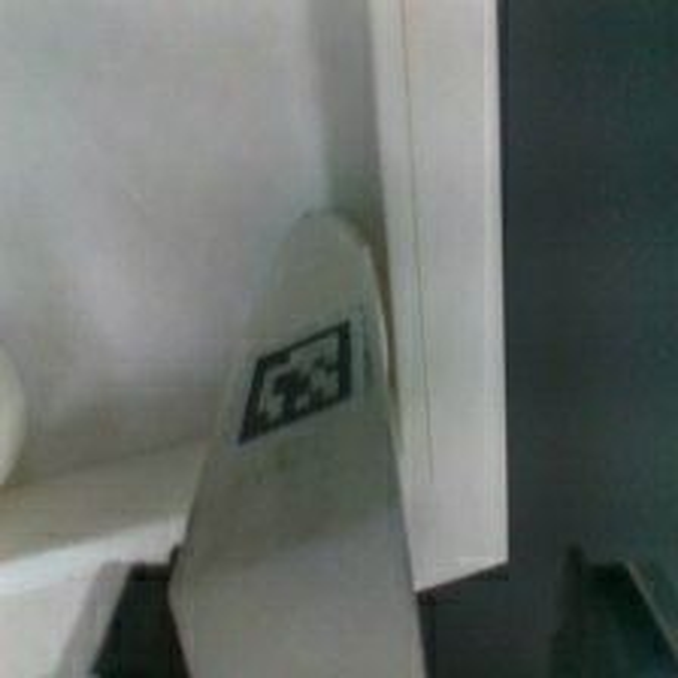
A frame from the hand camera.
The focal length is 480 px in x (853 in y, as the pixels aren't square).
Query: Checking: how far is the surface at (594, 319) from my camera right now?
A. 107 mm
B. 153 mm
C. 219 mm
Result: B.
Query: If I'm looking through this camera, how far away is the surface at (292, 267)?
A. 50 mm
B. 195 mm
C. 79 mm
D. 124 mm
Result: D.
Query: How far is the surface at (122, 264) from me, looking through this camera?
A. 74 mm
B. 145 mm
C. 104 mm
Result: B.
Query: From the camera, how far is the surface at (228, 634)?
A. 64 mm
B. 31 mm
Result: A.
